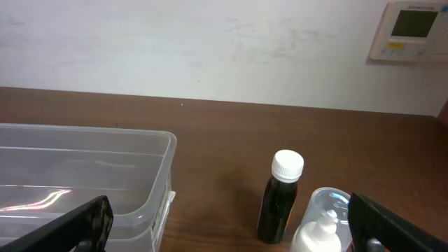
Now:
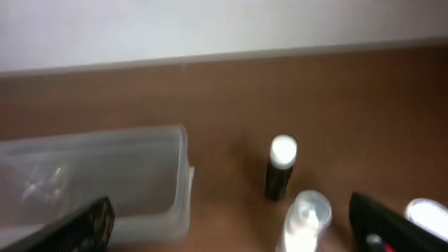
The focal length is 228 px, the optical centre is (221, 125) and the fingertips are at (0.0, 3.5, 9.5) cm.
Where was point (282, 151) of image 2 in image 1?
[286, 161]
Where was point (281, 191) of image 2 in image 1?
[279, 228]
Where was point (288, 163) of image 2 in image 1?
[293, 177]
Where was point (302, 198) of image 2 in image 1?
[319, 194]
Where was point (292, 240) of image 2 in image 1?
out of view
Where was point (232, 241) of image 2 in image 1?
out of view
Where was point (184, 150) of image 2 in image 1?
[170, 155]
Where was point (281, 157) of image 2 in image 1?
[286, 167]
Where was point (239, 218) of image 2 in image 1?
out of view
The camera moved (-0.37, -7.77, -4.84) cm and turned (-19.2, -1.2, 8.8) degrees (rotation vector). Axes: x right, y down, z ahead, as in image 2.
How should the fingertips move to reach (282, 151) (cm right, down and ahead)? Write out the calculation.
Match in image 1: (286, 161)
Lens distortion: small
With the camera's turn undone = (286, 161) rotated by (19.2, 1.2, -8.8) degrees = (291, 73)
Parallax in y = 73 - 151 = -78 px
Pixels from centre = 73 - 125 = -52 px
Depth = (focal length · move down - pixels from centre · move ahead) / parallax = (228 · (-7.77) - (-52) · (-4.84)) / (-78) = (-1771.56 - 251.68) / (-78) = -2023.24 / (-78) = 25.9 cm
Right of the camera = (x - centre x) · depth / focal length = (282 - 221) · 25.9 / 228 = 6.9 cm
Down from the camera = (y - centre y) · depth / focal length = (151 - 125) · 25.9 / 228 = 3.0 cm
From the fingertips = (right, down, depth) - fingertips = (6.9, 3.0, 25.9) - (0.0, 3.5, 9.5) = (6.9, -0.5, 16.4) cm
Would closing now pinch that exact spot? no
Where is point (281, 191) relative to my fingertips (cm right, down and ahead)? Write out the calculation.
Match in image 1: (279, 228)
Lens distortion: small
With the camera's turn undone = (279, 228) rotated by (19.2, 1.2, -8.8) degrees = (288, 137)
Parallax in y = 137 - 191 = -54 px
Pixels from centre = 137 - 125 = 12 px
Depth = (focal length · move down - pixels from centre · move ahead) / parallax = (228 · (-7.77) - 12 · (-4.84)) / (-54) = (-1771.56 - (-58.08)) / (-54) = -1713.48 / (-54) = 31.7 cm
Right of the camera = (x - centre x) · depth / focal length = (281 - 221) · 31.7 / 228 = 8.3 cm
Down from the camera = (y - centre y) · depth / focal length = (191 - 125) · 31.7 / 228 = 9.2 cm
From the fingertips = (right, down, depth) - fingertips = (8.3, 9.2, 31.7) - (0.0, 3.5, 9.5) = (8.3, 5.7, 22.2) cm
Would closing now pinch that exact spot? no
